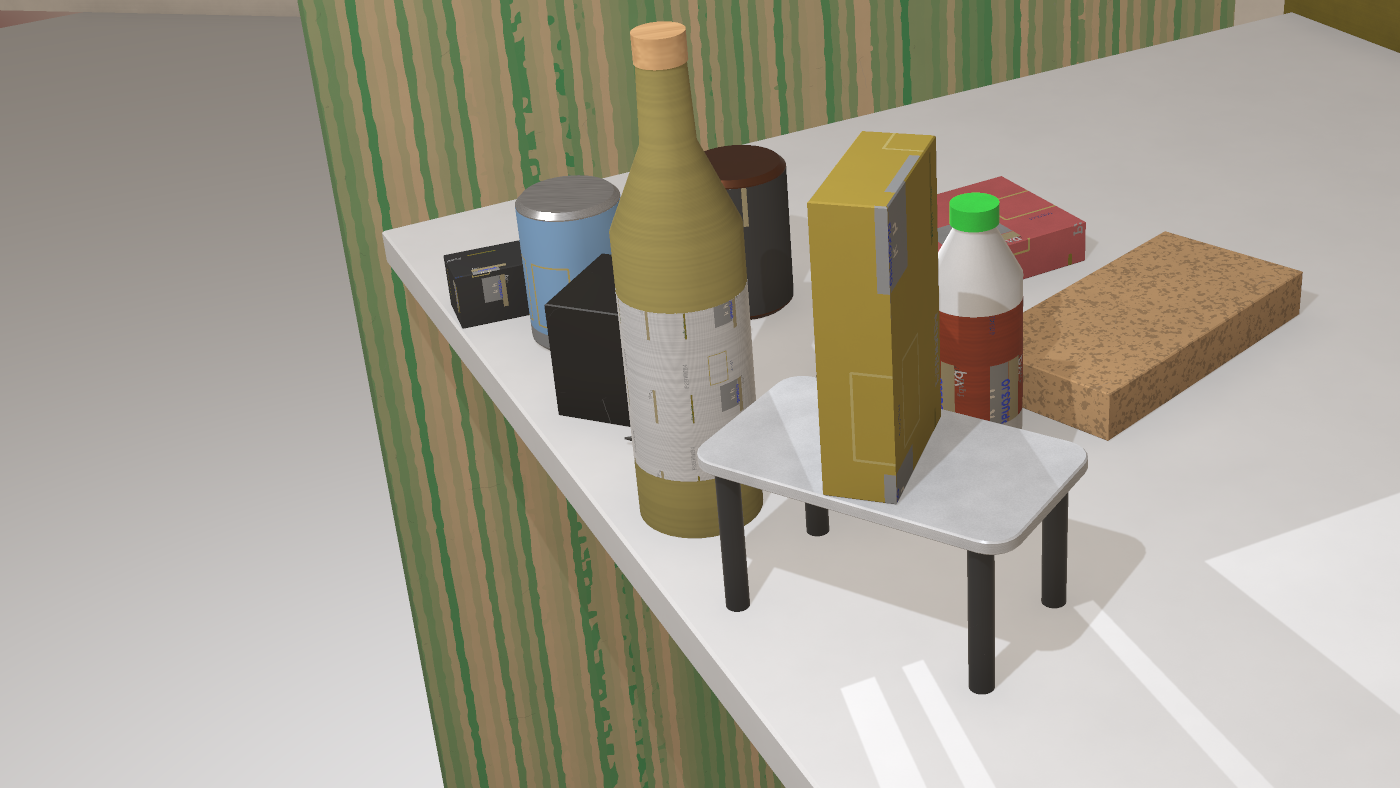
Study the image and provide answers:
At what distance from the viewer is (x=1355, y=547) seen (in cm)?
106.3

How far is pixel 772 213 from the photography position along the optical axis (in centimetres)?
133.4

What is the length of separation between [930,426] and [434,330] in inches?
32.64

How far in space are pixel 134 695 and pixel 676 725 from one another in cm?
86.1

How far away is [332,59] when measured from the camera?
160.0 centimetres

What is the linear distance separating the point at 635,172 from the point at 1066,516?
300 mm

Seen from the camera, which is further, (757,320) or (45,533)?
(45,533)

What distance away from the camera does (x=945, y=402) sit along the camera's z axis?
3.881 ft

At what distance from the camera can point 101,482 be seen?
3.030 m

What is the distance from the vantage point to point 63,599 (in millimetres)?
2742

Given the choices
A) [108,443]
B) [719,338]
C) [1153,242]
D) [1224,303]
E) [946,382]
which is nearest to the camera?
[719,338]

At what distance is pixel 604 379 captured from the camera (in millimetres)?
1236

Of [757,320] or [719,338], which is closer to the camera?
[719,338]

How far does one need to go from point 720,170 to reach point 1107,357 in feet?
1.009

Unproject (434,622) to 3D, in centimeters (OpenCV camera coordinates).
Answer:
(-26.5, 22.8, 188.5)

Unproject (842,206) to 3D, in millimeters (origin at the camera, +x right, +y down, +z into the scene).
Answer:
(67, -88, 886)

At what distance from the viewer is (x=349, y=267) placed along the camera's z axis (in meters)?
1.696
